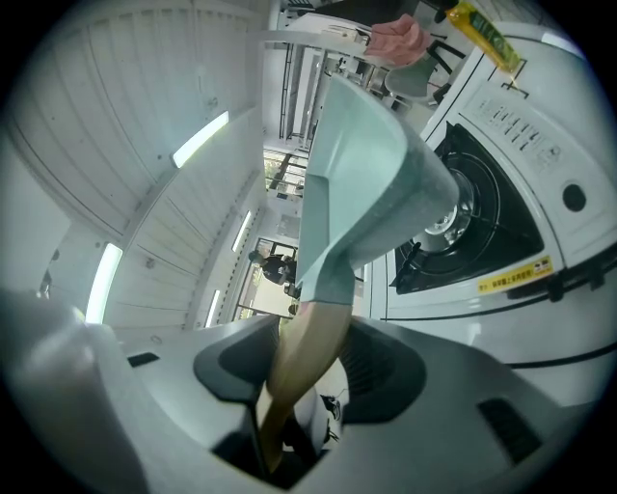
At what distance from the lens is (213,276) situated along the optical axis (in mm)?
2861

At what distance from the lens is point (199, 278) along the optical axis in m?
2.548

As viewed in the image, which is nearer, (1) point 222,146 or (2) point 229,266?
(1) point 222,146

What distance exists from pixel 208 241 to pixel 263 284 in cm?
253.8

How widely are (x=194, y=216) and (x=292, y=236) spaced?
3.225 meters

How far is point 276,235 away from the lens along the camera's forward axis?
4.950m

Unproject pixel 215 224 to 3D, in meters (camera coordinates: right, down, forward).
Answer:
(-1.994, -0.435, 2.806)

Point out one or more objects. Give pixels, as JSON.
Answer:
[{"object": "handle", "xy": [302, 371]}, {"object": "pan", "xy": [371, 178]}]

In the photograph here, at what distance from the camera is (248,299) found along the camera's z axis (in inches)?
175.29

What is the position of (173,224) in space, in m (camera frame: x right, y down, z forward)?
(-1.945, -0.292, 1.640)

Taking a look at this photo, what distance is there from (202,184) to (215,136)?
2.783 feet

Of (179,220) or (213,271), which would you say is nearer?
(179,220)

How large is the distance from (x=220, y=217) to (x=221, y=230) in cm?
31.9

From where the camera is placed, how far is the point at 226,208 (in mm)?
3058

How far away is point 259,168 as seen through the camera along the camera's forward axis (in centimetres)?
396.9

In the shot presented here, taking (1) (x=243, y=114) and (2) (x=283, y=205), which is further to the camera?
(2) (x=283, y=205)

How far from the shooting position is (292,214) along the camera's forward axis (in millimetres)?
5250

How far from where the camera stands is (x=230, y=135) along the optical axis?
222.9 cm
